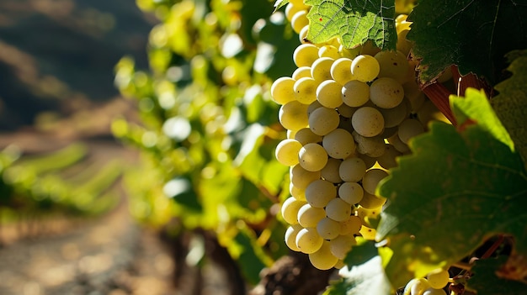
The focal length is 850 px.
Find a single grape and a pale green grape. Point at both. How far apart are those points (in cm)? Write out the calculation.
Single grape: pixel (338, 144), depth: about 40.9 cm
Pale green grape: pixel (386, 92), depth: about 40.2 cm
Gap across the image: about 3.3 cm
Depth gap = 40.9 - 40.2 = 0.7 cm
Total distance = sqrt(gap across the image^2 + depth gap^2) = sqrt(3.3^2 + 0.7^2) = 3.4 cm
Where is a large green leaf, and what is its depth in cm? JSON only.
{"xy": [451, 197], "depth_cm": 34.0}
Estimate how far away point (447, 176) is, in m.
0.340
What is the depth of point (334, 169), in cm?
41.7
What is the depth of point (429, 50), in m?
0.402
